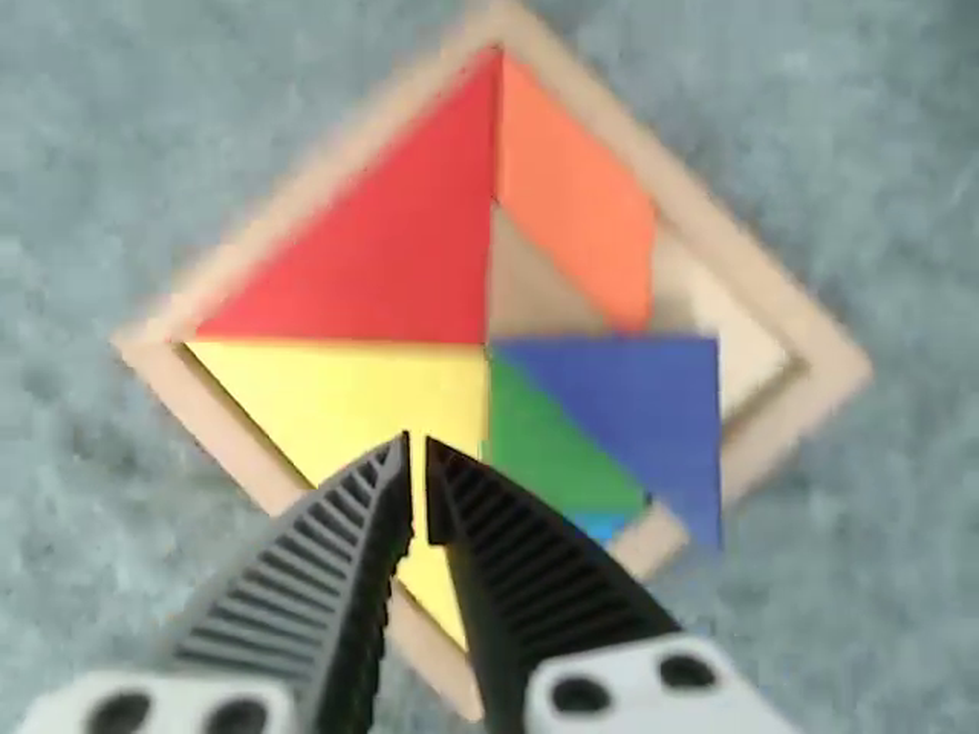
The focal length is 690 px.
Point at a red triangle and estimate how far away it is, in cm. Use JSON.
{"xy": [386, 266], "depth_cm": 15.9}
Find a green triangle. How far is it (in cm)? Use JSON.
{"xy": [536, 444], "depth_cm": 15.6}
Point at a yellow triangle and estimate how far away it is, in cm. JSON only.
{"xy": [328, 401], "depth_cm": 16.0}
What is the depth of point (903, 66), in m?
0.162
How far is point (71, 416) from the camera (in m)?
0.171
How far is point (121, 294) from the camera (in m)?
0.171
